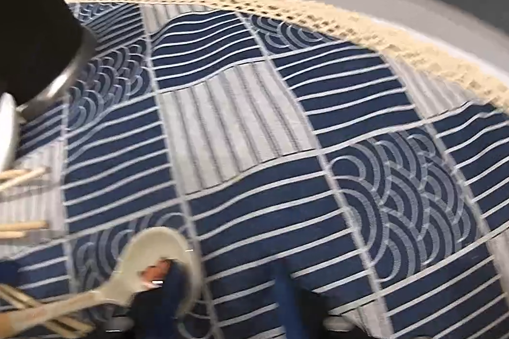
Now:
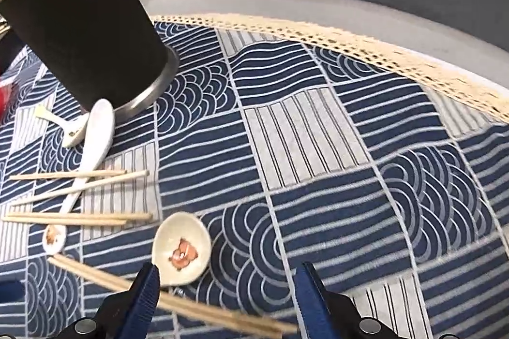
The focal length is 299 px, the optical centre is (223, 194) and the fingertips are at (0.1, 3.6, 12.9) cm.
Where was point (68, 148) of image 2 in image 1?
out of view
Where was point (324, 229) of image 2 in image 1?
[254, 243]
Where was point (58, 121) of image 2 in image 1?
out of view
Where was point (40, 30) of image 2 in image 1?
out of view
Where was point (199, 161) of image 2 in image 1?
[107, 160]
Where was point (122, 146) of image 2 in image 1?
[31, 147]
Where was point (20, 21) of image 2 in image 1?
out of view
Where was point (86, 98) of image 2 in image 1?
out of view
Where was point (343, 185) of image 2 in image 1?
[279, 181]
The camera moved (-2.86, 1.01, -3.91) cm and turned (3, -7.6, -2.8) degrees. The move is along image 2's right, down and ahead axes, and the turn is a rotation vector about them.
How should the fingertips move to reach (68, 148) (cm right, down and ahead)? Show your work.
Match in image 1: out of view, so can't triangulate
Depth ≈ 25.5 cm
Right of the camera ≈ -14.7 cm
Down from the camera ≈ -4.5 cm
From the fingertips = (right, down, depth) - fingertips = (-14.7, -4.5, 25.5) - (0.1, 3.6, 12.9) = (-14.8, -8.1, 12.6) cm
Would the fingertips close on that exact spot? no
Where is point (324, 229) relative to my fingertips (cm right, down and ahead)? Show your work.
Match in image 1: (254, 243)
Lens distortion: small
Corrected for the turn = (254, 243) rotated by (-3, 7.6, 2.8) degrees = (292, 263)
Parallax in y = 263 - 229 = 34 px
Pixels from centre = 263 - 194 = 69 px
Depth = (focal length × move down - pixels from centre × move ahead) / parallax = (299 × 1.01 - 69 × (-3.91)) / 34 = (301.99 - (-269.79)) / 34 = 571.78 / 34 = 16.8 cm
Right of the camera ≈ 6.0 cm
Down from the camera ≈ 2.1 cm
From the fingertips = (right, down, depth) - fingertips = (6.0, 2.1, 16.8) - (0.1, 3.6, 12.9) = (5.9, -1.5, 3.9) cm
Would the fingertips close on that exact spot? no
